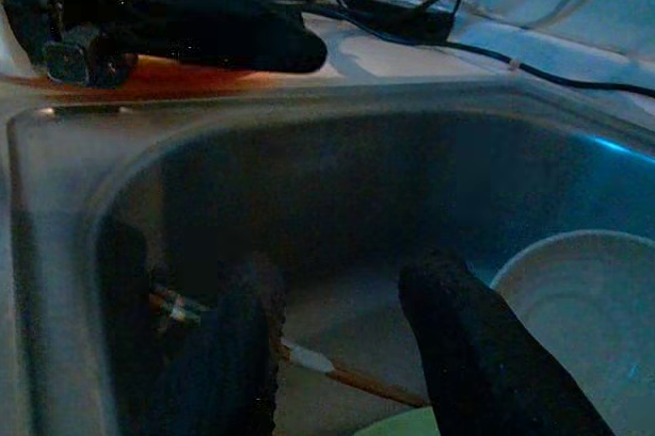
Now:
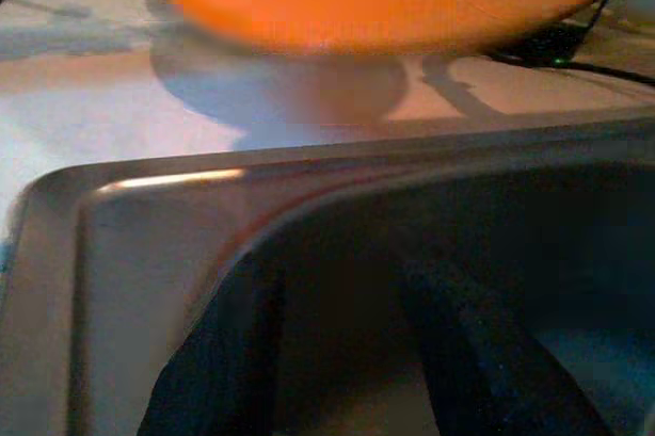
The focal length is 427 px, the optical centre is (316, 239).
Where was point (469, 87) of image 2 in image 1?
[354, 58]
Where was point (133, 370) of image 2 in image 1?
[63, 212]
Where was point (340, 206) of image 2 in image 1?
[232, 134]
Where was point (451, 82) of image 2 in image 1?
[340, 54]
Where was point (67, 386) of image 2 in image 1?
[13, 219]
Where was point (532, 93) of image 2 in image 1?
[405, 63]
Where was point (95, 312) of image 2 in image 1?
[29, 184]
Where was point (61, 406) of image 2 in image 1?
[9, 228]
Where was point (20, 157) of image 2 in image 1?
out of view
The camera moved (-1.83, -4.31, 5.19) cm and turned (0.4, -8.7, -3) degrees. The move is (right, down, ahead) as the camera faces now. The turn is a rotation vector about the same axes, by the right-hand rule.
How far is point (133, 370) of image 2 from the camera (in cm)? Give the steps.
Match in image 1: (63, 212)
Lens distortion: small
Corrected for the turn = (63, 212) rotated by (-0.4, 8.7, 3) degrees = (146, 206)
Disparity in y = 206 - 370 = -164 px
Pixels from centre = 206 - 239 = -33 px
Depth = (focal length * move down - pixels from centre * move ahead) / disparity = (427 * (-4.31) - (-33) * 5.19) / (-164) = (-1840.37 - (-171.27)) / (-164) = -1669.1 / (-164) = 10.2 cm
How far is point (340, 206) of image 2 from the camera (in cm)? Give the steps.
Match in image 1: (232, 134)
Lens distortion: small
Corrected for the turn = (232, 134) rotated by (-0.4, 8.7, 3) degrees = (303, 136)
Disparity in y = 136 - 206 = -70 px
Pixels from centre = 136 - 239 = -103 px
Depth = (focal length * move down - pixels from centre * move ahead) / disparity = (427 * (-4.31) - (-103) * 5.19) / (-70) = (-1840.37 - (-534.57)) / (-70) = -1305.8 / (-70) = 18.7 cm
